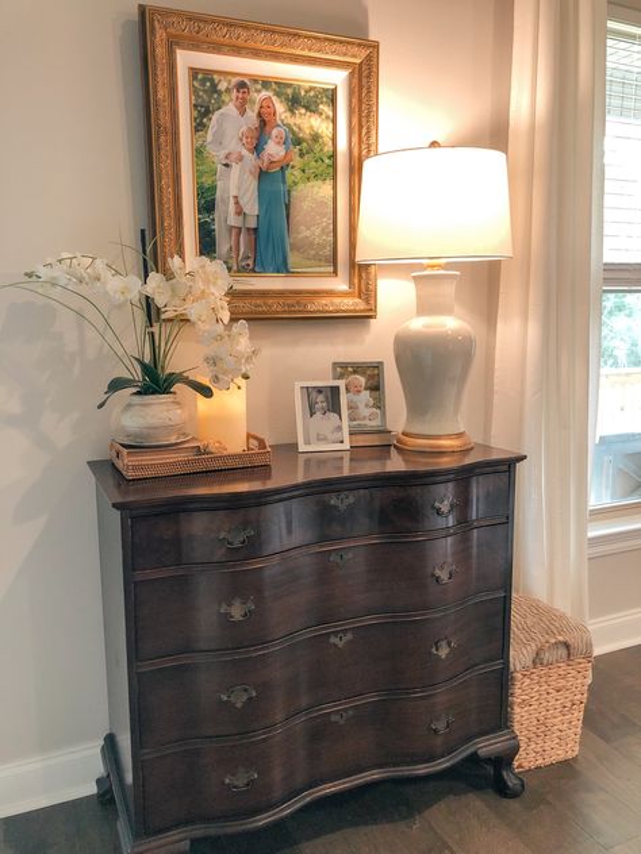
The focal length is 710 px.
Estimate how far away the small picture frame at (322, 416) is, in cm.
192.1
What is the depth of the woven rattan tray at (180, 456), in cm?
163.6
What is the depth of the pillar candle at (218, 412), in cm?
175.7
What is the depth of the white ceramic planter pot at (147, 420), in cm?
166.3
